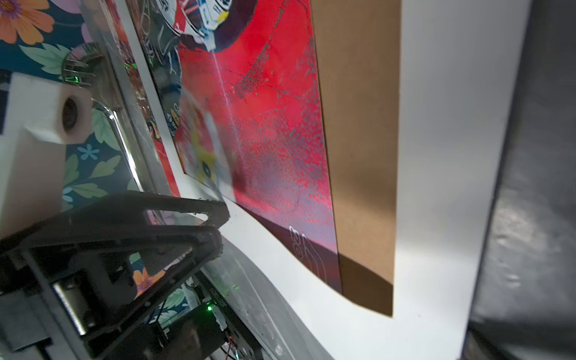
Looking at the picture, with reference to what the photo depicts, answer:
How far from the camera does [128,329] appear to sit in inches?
5.94

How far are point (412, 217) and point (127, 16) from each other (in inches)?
10.91

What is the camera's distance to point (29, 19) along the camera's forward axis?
0.46 m

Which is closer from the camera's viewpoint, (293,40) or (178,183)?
(293,40)

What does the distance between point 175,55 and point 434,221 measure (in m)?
0.20

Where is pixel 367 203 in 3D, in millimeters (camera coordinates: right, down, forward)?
(32, 9, 98)

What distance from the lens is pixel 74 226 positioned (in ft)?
0.49

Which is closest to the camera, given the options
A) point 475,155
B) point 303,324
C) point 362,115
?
point 475,155

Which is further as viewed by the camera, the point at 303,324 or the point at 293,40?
the point at 303,324

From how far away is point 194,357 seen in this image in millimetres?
94

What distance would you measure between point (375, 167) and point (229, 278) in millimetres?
273

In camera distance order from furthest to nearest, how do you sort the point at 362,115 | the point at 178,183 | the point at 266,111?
the point at 178,183
the point at 266,111
the point at 362,115

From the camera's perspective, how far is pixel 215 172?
0.718 ft

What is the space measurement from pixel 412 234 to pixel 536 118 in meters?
0.05

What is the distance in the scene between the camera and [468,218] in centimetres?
6.9

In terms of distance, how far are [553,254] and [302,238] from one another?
0.11 metres

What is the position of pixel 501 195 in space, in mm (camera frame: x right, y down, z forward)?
(56, 4, 60)

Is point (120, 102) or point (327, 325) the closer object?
point (327, 325)

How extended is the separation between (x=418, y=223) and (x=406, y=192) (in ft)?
0.04

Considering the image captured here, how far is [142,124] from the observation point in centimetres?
37.7

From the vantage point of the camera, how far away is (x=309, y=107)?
10.7 centimetres

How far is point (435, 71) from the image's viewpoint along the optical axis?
6.5 cm

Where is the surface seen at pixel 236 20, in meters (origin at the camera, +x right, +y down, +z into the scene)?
(-0.022, -0.068, 0.128)
